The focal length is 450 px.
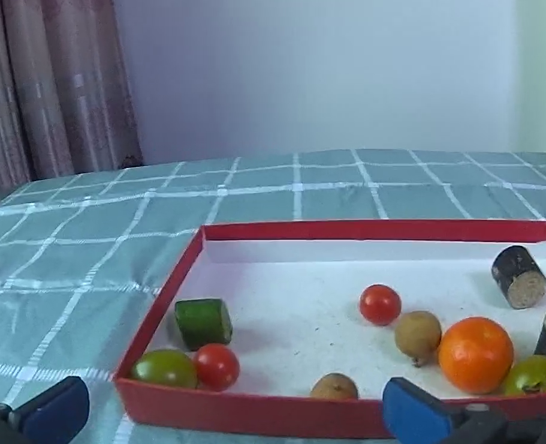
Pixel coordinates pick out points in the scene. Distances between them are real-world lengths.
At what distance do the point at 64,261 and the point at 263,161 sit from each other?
13.34 inches

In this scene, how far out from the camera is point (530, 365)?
192 millimetres

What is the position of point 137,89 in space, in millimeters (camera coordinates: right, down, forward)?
(-409, -418, 1298)

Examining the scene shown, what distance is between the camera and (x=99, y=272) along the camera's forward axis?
1.211 feet

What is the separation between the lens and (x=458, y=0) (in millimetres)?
946

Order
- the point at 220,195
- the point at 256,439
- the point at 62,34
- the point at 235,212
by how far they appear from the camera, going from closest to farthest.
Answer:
the point at 256,439, the point at 235,212, the point at 220,195, the point at 62,34

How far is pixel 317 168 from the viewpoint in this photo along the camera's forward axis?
60.5 cm

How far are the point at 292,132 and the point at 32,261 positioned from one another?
0.912 m

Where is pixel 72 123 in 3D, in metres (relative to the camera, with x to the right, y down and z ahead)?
(-0.561, -0.291, 1.160)

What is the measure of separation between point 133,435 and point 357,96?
1.065 meters

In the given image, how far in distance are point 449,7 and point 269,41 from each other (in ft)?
1.578

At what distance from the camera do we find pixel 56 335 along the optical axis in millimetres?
289

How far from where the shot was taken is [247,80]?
1197 millimetres

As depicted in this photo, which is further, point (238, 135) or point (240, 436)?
point (238, 135)

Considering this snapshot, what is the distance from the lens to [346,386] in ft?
0.661

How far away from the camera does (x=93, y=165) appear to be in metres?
1.227

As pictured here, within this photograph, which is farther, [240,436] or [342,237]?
[342,237]

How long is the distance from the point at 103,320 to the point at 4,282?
14.8 cm

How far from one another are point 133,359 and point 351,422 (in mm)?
120

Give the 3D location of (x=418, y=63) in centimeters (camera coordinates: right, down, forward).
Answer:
(37.1, -40.6, 104.7)

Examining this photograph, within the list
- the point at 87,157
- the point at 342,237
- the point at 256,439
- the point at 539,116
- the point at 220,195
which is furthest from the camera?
the point at 87,157

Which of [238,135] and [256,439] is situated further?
[238,135]

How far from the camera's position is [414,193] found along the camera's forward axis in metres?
0.500
